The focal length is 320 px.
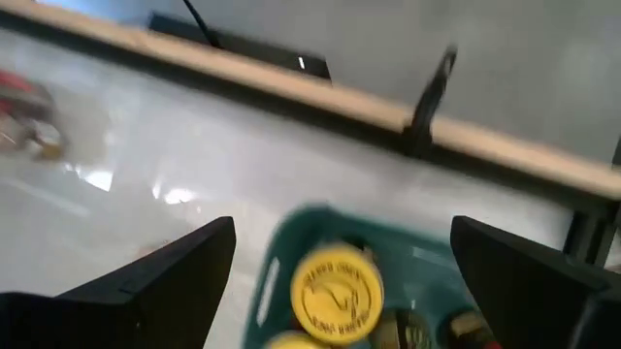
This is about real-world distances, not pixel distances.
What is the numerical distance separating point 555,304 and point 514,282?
11 mm

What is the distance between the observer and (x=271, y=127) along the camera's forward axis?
1.001 feet

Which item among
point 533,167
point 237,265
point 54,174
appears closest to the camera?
point 533,167

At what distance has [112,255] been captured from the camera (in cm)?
32.0

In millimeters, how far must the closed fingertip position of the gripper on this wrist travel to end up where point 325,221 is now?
160

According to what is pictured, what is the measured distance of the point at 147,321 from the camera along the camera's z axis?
6.1 cm

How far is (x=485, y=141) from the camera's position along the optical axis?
266mm

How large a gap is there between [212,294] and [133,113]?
0.31 m

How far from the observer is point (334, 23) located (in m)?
0.72

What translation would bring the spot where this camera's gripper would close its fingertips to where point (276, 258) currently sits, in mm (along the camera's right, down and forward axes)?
(-37, 39, 107)

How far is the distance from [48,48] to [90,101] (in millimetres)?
89

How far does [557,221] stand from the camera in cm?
25.5

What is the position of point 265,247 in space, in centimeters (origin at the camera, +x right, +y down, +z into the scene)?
(-4.6, 6.8, 29.5)

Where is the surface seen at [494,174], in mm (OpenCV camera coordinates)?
(148, 0, 257)

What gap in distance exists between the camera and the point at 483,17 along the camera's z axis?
2.188 feet

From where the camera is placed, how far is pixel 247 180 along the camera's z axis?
0.997 ft

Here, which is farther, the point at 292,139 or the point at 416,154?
the point at 292,139

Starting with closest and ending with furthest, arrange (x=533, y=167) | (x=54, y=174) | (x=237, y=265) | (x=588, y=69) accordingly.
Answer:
(x=533, y=167), (x=237, y=265), (x=54, y=174), (x=588, y=69)

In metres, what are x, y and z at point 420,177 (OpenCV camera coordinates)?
(0.094, 0.002, 0.277)

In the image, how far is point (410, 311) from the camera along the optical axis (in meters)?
0.26

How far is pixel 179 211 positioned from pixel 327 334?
0.21m

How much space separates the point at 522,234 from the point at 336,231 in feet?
0.51

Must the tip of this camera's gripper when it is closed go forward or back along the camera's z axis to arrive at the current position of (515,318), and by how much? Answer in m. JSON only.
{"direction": "back", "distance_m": 0.032}

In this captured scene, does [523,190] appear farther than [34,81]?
No

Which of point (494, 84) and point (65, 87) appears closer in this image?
point (65, 87)

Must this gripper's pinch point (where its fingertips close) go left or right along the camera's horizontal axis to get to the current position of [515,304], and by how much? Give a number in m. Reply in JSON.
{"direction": "right", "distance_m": 0.039}

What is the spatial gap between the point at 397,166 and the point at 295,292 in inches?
6.18
